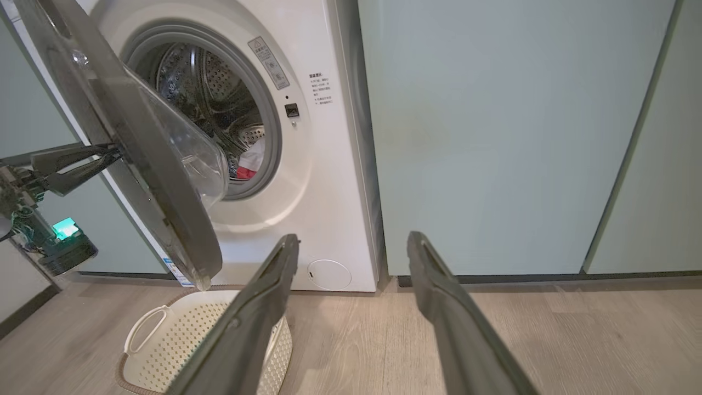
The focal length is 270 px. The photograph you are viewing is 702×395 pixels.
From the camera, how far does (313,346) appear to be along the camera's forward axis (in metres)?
0.597

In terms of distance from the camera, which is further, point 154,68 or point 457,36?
point 154,68

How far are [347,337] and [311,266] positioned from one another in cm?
18.1

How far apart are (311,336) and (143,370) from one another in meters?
0.335

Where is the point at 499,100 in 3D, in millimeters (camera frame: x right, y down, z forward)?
(230, -150, 410)

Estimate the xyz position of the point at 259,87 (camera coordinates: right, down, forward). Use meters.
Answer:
(-0.158, -0.187, 0.453)

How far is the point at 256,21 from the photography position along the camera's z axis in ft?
1.294

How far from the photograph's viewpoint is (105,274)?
87.9 cm

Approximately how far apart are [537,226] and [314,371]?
537mm

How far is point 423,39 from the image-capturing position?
380 millimetres

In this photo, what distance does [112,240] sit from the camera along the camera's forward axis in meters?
0.736

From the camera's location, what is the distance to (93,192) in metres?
0.643

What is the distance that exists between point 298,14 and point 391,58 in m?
0.149

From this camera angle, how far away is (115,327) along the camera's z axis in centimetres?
74.5

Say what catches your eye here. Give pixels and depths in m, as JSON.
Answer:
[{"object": "clothes", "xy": [249, 163], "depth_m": 0.676}, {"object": "pale teal cabinets", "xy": [493, 137], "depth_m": 0.439}, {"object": "washing machine", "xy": [329, 164], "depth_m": 0.496}]

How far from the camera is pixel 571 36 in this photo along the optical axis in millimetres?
356

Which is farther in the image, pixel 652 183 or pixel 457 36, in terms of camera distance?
pixel 652 183

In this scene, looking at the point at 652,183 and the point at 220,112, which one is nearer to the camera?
the point at 652,183
